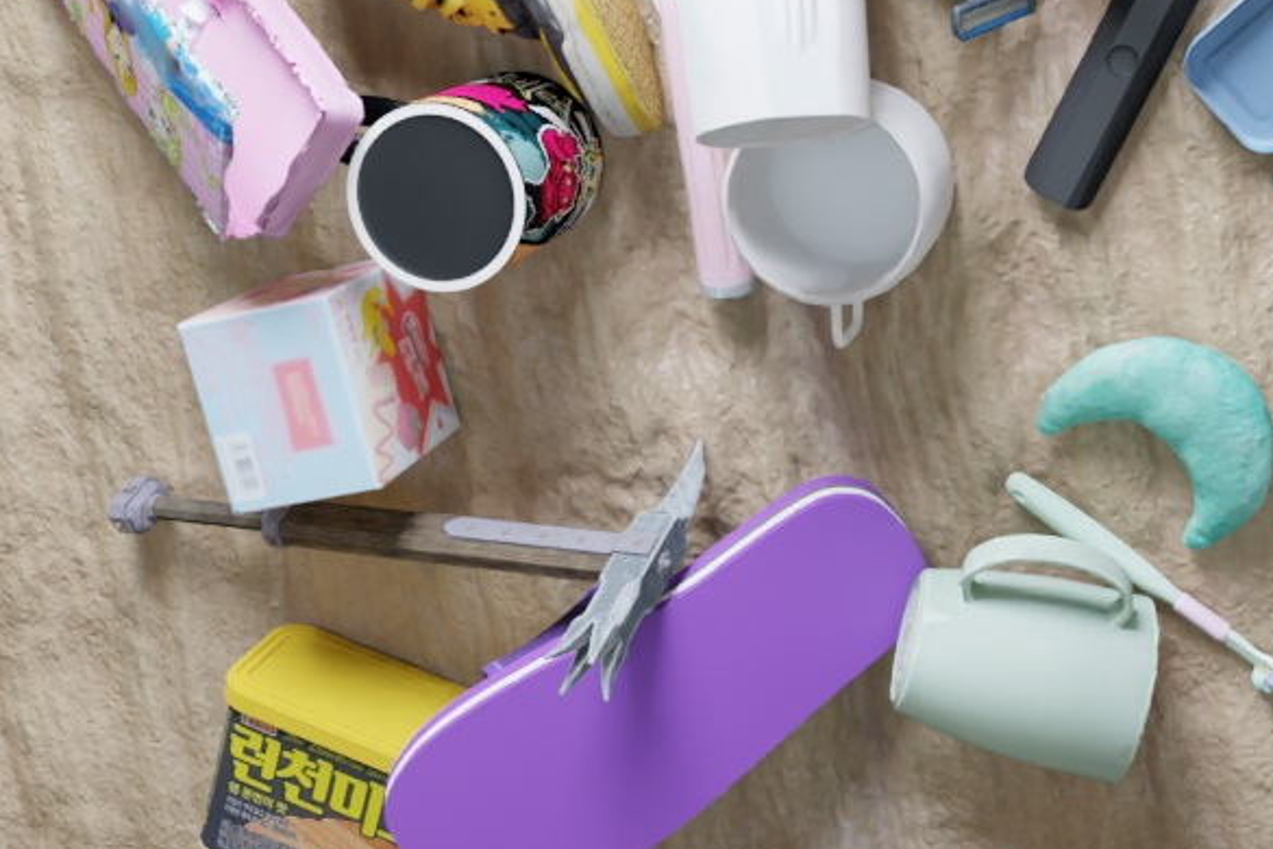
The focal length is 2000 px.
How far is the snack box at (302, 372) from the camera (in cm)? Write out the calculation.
Edges: (204, 419), (441, 353)
Physical size ~ 11.5 cm
Size in pixels = sqrt((441 - 204)**2 + (419 - 353)**2) = 246 px
Distance = focal length * physical size / size in pixels = 2000 * 11.5 / 246 = 93.5 cm
